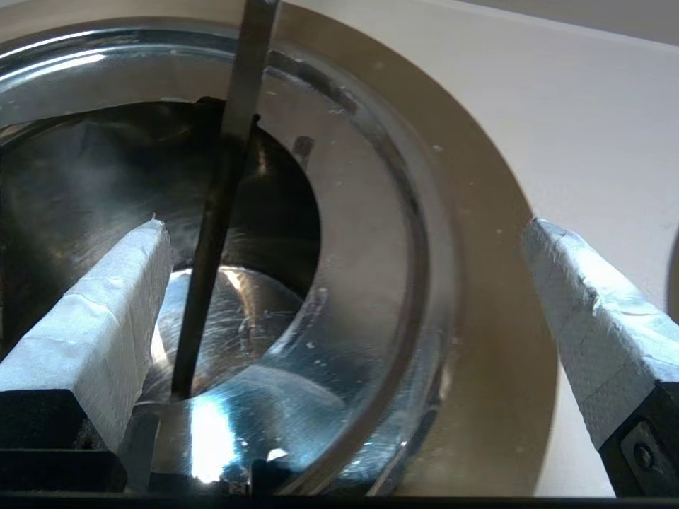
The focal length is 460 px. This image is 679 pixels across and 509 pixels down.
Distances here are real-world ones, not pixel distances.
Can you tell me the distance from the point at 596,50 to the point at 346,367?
0.230 metres

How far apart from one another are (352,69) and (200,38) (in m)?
0.076

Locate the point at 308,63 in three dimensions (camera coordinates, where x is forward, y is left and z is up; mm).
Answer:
(218, 15, 90)

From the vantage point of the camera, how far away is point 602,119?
232mm

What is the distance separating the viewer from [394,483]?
0.436 feet

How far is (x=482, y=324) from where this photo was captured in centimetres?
16.3

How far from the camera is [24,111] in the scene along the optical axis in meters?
0.188

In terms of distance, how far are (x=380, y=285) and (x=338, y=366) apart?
0.034 m

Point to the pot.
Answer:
(137, 170)

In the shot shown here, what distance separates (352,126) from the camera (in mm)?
209

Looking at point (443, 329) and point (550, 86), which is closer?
point (443, 329)

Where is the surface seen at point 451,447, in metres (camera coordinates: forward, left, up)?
(0.141, -0.034, -0.059)

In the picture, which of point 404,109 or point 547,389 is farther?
point 404,109

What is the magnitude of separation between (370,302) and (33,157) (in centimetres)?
15.3

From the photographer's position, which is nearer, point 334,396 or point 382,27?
point 334,396

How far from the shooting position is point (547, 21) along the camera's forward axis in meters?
0.270

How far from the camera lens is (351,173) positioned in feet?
0.642

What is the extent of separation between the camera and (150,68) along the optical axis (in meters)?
0.208
